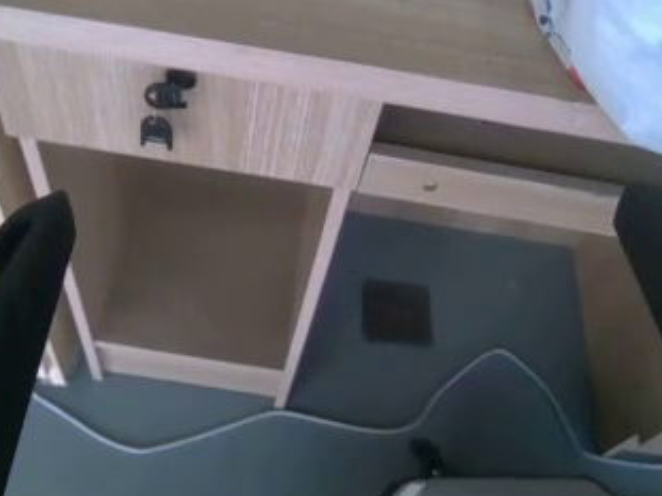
What depth does the camera see the drawer at (171, 113) at?
Roughly 51.1 cm.
what is distance of the point at (580, 111) to the camera
Roughly 47.0 cm.
Work out how far the point at (480, 311) is from the camera's viewpoint.
Roughly 118.2 cm.
How far from the camera would you say the point at (365, 130) is?
Roughly 52.0 cm.
How far away from the viewer does the point at (139, 284) sit?
Roughly 98.2 cm.
